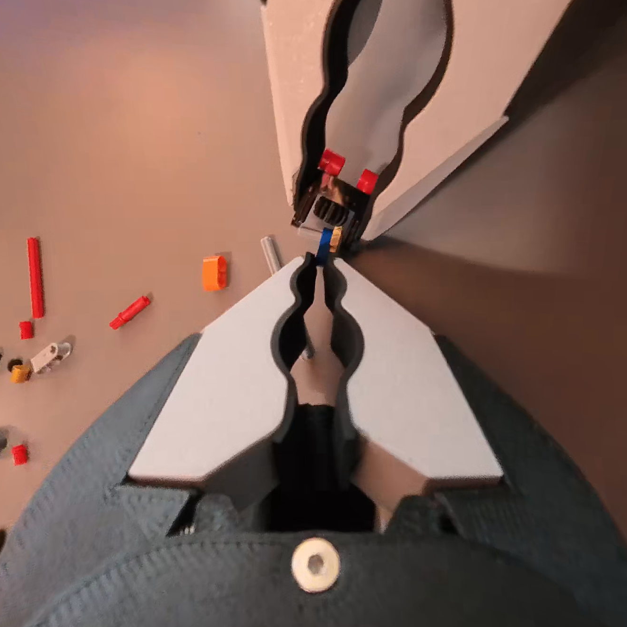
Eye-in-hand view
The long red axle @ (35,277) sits 21.4 cm from the camera.
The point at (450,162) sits 11.0 cm from the camera.
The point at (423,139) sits 10.6 cm from the camera.
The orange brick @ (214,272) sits 16.8 cm from the camera.
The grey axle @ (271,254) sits 16.2 cm from the camera.
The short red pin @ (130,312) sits 18.6 cm from the camera.
